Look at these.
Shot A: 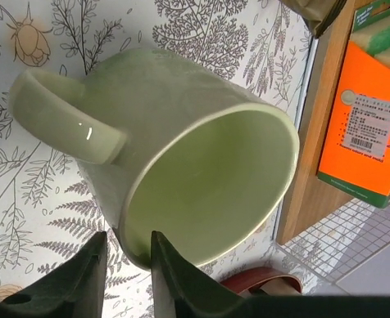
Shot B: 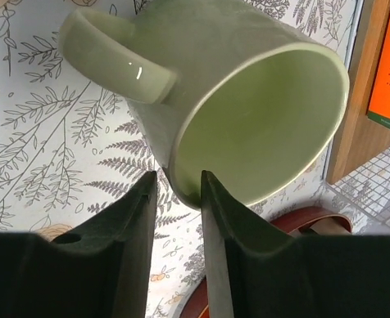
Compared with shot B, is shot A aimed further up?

Yes

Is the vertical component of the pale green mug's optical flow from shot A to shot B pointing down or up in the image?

Up

